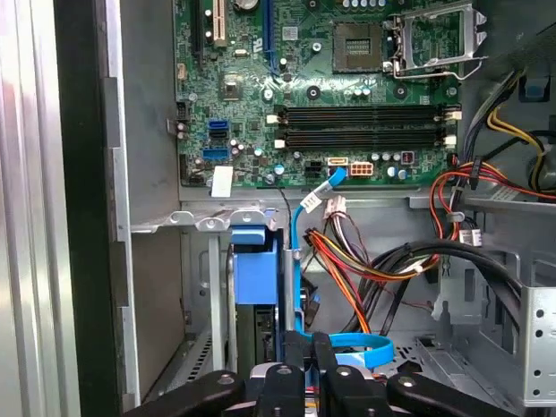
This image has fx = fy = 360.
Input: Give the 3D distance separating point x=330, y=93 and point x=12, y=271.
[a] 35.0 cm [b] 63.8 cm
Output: a
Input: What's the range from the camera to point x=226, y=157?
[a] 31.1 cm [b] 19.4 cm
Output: a
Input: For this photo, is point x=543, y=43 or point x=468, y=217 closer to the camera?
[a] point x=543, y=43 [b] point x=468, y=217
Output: a
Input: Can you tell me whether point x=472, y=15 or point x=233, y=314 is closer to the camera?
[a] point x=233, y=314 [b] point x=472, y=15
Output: a
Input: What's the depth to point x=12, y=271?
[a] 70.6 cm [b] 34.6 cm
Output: b
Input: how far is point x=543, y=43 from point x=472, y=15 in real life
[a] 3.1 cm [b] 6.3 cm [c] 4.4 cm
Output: b
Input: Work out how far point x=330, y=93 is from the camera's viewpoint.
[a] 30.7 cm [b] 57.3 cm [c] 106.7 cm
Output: a
